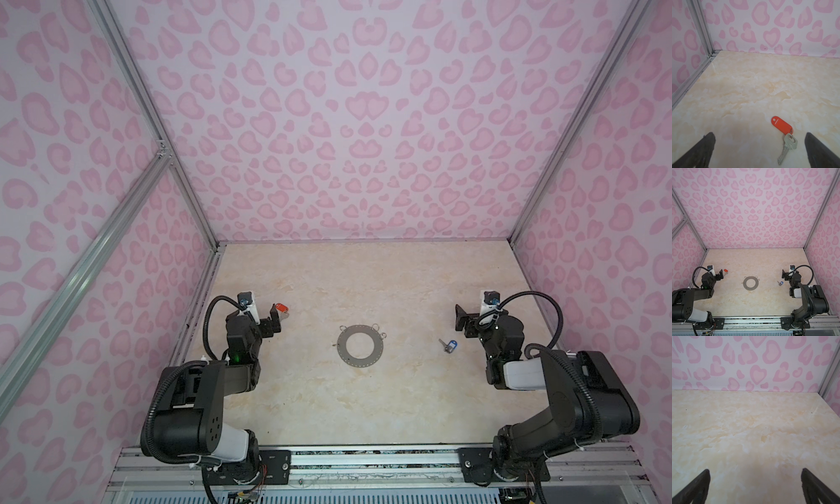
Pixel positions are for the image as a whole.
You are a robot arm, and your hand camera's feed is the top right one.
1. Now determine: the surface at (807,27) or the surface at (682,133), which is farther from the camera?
The surface at (807,27).
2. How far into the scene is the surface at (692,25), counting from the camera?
37.1 cm.
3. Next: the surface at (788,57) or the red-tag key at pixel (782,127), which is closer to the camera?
The red-tag key at pixel (782,127).
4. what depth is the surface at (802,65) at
35.8 cm.
